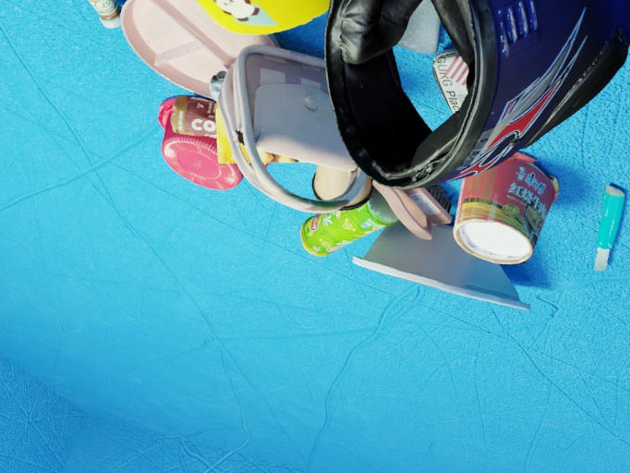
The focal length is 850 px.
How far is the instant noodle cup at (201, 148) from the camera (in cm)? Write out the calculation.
Edge pixels: (178, 96), (213, 189)
True span parallel to the image plane ≈ 15.8 cm
Apparent span = sqrt((213 - 178)^2 + (189 - 96)^2) = 99 px
Distance = focal length * true span / apparent span = 850 * 15.8 / 99 = 135.7 cm
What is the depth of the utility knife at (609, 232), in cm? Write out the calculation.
Edge pixels: (616, 185), (602, 270)
True span parallel to the image plane ≈ 12.2 cm
Apparent span = sqrt((616 - 602)^2 + (270 - 185)^2) = 86 px
Distance = focal length * true span / apparent span = 850 * 12.2 / 86 = 120.6 cm
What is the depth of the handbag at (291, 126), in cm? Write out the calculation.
Edge pixels: (253, 45), (320, 213)
True span parallel to the image plane ≈ 22.1 cm
Apparent span = sqrt((320 - 253)^2 + (213 - 45)^2) = 181 px
Distance = focal length * true span / apparent span = 850 * 22.1 / 181 = 103.8 cm
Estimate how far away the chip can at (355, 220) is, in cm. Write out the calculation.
Edge pixels: (302, 244), (387, 204)
True span parallel to the image plane ≈ 15.0 cm
Apparent span = sqrt((387 - 302)^2 + (244 - 204)^2) = 94 px
Distance = focal length * true span / apparent span = 850 * 15.0 / 94 = 135.6 cm
